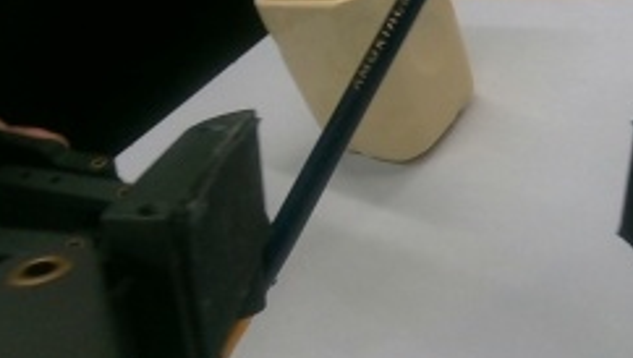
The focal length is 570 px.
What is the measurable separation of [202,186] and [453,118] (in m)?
0.283

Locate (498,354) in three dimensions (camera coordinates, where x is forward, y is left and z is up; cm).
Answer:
(22.5, -7.4, -7.1)

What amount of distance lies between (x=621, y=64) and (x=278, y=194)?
228 millimetres

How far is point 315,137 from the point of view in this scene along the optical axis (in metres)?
0.402

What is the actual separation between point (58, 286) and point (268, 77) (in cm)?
44.8

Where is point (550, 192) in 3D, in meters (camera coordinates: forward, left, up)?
(0.274, -0.118, -0.007)

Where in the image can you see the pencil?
(367,87)

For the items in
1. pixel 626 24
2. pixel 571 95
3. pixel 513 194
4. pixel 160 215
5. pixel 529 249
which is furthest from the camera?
pixel 626 24

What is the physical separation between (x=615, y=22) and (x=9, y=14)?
2.967ft

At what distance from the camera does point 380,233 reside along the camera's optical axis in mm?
304

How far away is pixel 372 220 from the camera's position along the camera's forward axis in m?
0.315

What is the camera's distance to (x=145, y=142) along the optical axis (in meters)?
0.503

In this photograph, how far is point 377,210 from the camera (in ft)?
1.048

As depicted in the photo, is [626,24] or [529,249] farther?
[626,24]

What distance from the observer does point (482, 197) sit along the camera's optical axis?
292 mm

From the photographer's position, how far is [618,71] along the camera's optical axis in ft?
1.045

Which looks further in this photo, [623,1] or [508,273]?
[623,1]

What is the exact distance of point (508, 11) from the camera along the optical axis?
16.67 inches
